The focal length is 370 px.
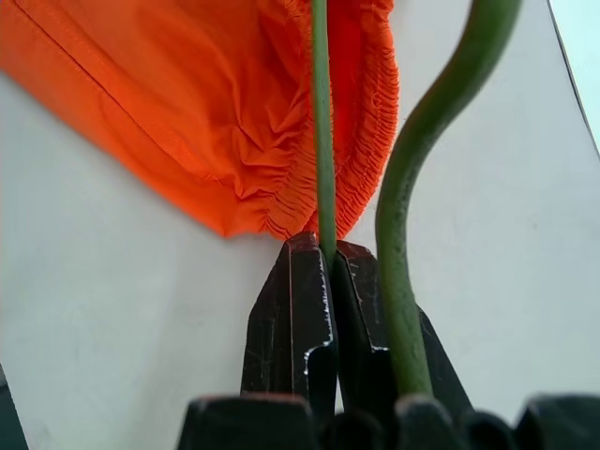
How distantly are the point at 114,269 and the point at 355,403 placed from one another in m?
0.154

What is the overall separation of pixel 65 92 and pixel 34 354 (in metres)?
0.119

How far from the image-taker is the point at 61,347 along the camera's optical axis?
0.171 m

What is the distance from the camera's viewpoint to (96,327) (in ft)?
0.576

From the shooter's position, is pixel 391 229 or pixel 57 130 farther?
pixel 57 130

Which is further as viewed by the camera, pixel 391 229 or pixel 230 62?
pixel 230 62

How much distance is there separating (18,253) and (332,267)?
0.532 feet

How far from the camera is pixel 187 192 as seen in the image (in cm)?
17.9

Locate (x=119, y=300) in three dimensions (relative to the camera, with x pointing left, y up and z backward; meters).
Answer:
(0.086, -0.037, -0.179)

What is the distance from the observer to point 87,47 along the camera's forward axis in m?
0.169

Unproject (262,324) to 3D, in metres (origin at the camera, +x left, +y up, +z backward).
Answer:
(0.006, -0.018, -0.066)

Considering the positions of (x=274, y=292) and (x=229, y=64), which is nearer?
(x=274, y=292)

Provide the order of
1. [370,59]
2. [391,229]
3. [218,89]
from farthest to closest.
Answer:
[218,89] → [370,59] → [391,229]

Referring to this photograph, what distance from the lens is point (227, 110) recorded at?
17.2 centimetres

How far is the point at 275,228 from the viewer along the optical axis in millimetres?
157

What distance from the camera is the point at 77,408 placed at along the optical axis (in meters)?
0.171

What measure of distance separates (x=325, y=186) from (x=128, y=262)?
129 millimetres

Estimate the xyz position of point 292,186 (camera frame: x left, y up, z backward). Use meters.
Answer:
(0.002, 0.015, -0.150)

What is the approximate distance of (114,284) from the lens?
17.9 centimetres

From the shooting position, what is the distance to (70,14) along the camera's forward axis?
0.167m

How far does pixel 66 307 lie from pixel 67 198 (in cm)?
5.1

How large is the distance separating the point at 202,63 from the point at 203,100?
2.5 centimetres

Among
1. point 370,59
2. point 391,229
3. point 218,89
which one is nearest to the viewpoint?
point 391,229
